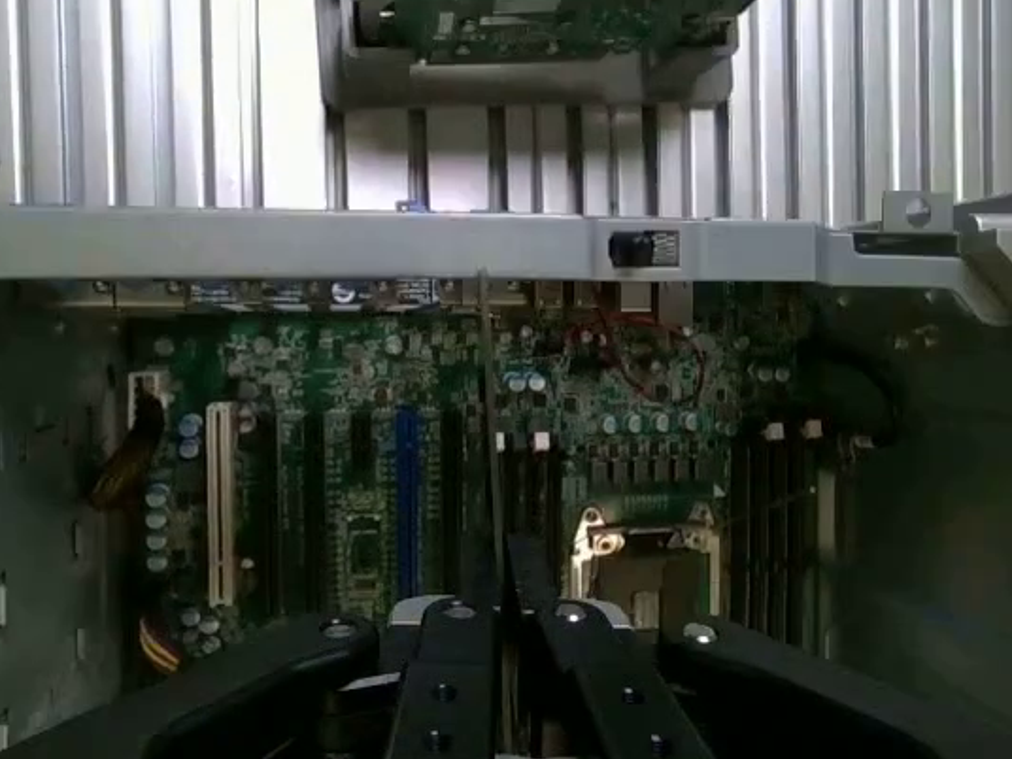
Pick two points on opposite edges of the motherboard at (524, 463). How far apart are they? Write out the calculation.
Physical size: about 27.6 cm
Edges: (146, 486), (729, 451)
Size in the image = sqrt((729 - 146)^2 + (486 - 451)^2) = 584 px
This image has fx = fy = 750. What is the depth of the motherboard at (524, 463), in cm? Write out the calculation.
Distance from the camera = focal length * physical size / size in the image = 750 * 27.6 / 584 = 35.4 cm
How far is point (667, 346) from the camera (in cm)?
36.3
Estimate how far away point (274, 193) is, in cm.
35.0
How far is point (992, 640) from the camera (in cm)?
27.6
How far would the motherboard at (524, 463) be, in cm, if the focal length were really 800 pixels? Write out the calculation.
Distance from the camera = focal length * physical size / size in the image = 800 * 27.6 / 584 = 37.8 cm
